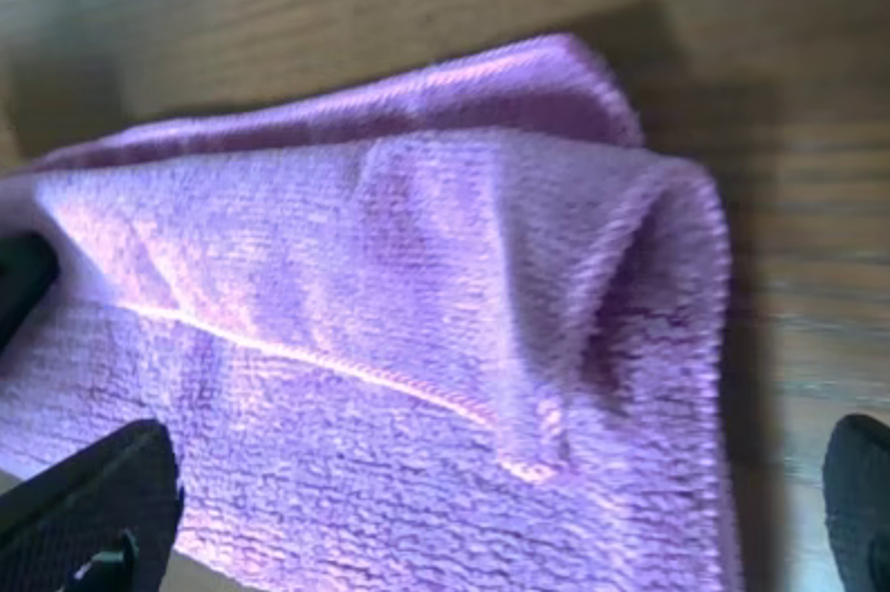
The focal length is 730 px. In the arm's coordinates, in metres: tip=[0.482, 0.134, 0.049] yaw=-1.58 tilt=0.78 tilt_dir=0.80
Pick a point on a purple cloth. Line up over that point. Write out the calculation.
Purple cloth: at (391, 288)
Where the gripper would land: (632, 418)
Gap right in the image ≈ -0.053 m
Gap up in the image ≈ 0.023 m
Image right, in the arm's axes = (cos(yaw), sin(yaw)) = (cos(-1.58), sin(-1.58)) = (-0.009, -1.000)
Image up, in the arm's axes = (-sin(yaw), cos(yaw)) = (1.000, -0.009)
Move = gap right × image right + gap up × image up = -0.053 × (-0.009, -1.000) + 0.023 × (1.000, -0.009) = (0.023, 0.053) m
Target = tip + move = (0.482, 0.134) + (0.023, 0.053) = (0.505, 0.187) m
Distance to move = √(0.023² + 0.053²) = 0.058 m
Lined up to begin with (within 0.02 m)? 0.058 ≥ 0.02, so no
